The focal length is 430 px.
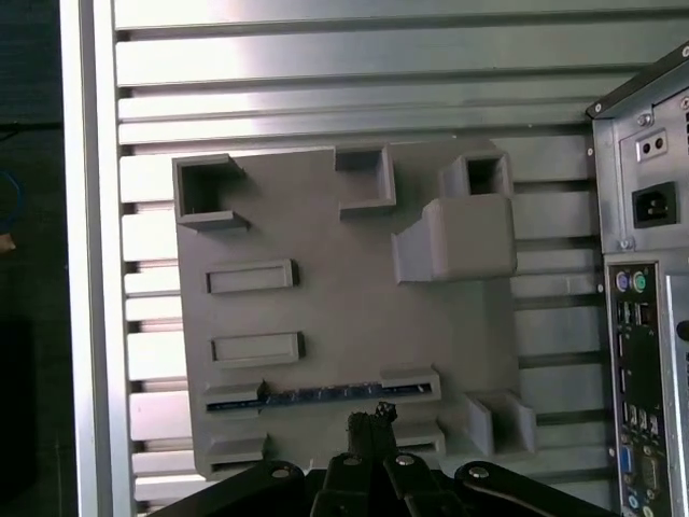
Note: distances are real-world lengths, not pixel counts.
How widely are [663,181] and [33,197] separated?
4.300 ft

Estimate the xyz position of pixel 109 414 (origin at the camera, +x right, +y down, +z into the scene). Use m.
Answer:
(-0.155, 0.099, 0.280)

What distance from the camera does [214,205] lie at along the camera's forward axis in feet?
0.92

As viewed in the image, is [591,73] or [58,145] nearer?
[591,73]

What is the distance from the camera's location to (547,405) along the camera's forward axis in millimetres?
287

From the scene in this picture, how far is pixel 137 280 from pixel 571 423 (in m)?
0.31

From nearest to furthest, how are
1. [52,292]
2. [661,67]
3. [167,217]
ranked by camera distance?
[661,67], [167,217], [52,292]

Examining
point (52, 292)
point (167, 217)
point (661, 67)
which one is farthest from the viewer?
point (52, 292)

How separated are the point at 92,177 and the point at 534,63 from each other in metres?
0.32

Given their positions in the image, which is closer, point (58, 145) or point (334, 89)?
point (334, 89)

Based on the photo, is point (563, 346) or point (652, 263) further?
point (563, 346)

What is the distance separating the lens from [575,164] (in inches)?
11.55

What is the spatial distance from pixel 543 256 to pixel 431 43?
0.545 feet

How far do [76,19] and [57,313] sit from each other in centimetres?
101.4

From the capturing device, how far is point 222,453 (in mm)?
254

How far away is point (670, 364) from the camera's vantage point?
22.9 centimetres

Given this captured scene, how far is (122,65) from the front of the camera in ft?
0.95

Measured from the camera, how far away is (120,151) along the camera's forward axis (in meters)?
0.29

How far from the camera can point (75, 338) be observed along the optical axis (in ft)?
0.92

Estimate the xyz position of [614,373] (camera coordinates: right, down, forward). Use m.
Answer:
(0.176, 0.071, 0.274)

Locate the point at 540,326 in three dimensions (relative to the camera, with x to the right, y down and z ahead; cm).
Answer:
(13.5, 4.3, 29.0)

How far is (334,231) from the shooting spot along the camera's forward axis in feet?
0.92

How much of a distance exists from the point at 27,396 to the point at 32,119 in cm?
72.1
